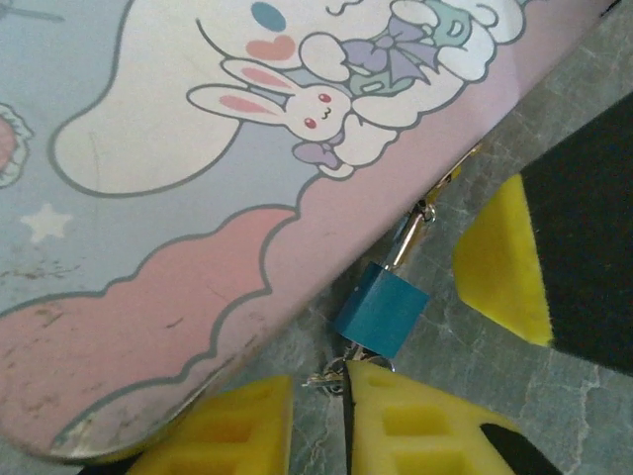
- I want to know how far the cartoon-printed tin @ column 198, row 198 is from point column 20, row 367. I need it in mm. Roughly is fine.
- 33 mm
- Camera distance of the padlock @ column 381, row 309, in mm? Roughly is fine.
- 119 mm
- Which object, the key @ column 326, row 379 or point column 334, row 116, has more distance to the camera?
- the key @ column 326, row 379
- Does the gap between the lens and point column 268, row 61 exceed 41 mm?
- yes
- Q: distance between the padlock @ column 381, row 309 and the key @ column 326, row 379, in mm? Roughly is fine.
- 30 mm
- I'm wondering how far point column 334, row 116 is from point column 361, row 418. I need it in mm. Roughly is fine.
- 54 mm
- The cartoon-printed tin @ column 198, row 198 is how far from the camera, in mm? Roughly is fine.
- 62 mm
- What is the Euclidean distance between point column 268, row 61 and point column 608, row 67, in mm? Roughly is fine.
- 233 mm
